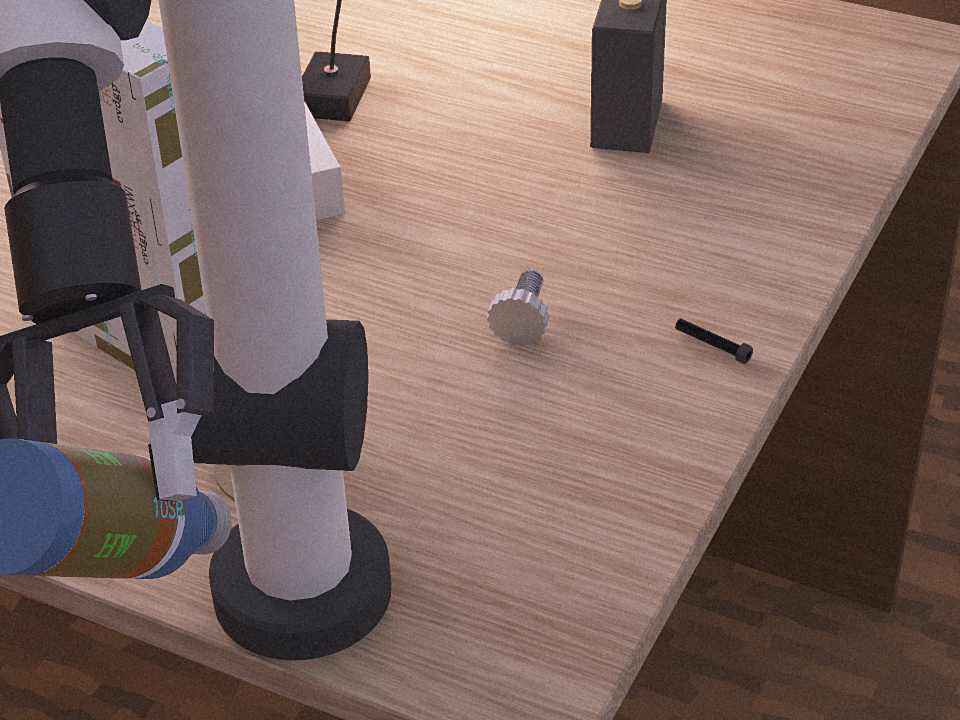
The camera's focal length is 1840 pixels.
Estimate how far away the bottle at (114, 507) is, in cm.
78.6
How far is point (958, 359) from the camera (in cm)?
274.9
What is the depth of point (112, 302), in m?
0.820
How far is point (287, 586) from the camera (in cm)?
121.6
